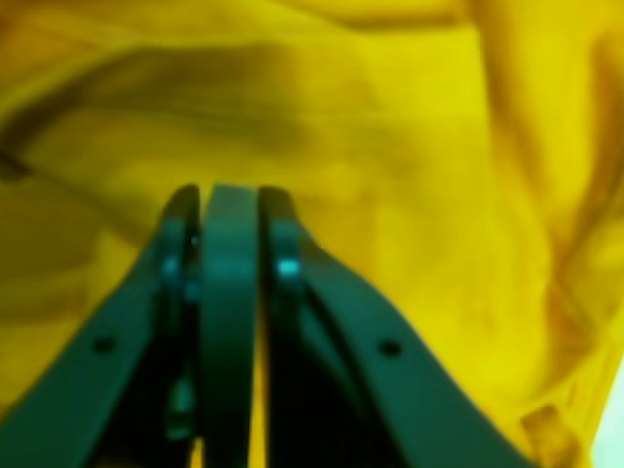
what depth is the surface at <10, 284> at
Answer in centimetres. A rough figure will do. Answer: Somewhere near 17 cm.
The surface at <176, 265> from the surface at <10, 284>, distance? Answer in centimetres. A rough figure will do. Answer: Looks like 10 cm.
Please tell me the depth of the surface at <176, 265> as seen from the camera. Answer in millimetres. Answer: I'd estimate 95 mm.
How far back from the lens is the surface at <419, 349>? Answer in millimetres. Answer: 84 mm.
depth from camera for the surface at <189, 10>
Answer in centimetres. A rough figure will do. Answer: Somewhere near 16 cm.
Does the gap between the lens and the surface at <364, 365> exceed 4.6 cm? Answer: Yes
